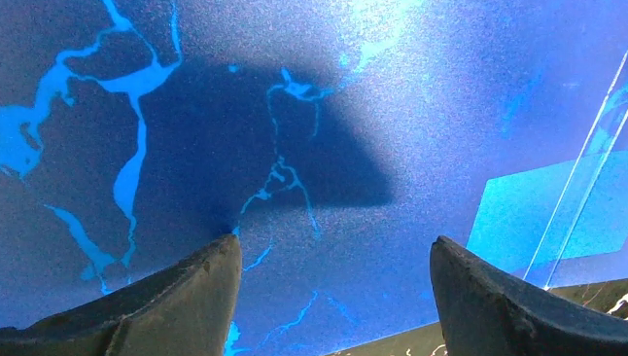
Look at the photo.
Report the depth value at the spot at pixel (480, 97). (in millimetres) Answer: About 148 mm
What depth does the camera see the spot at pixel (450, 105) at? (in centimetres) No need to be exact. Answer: About 15 cm
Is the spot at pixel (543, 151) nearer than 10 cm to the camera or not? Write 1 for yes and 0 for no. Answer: 0
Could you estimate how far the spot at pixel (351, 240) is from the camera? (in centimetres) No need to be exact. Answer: About 17 cm
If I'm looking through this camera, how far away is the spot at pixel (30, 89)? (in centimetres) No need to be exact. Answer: About 10 cm
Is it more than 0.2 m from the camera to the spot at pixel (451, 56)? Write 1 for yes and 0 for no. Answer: 0
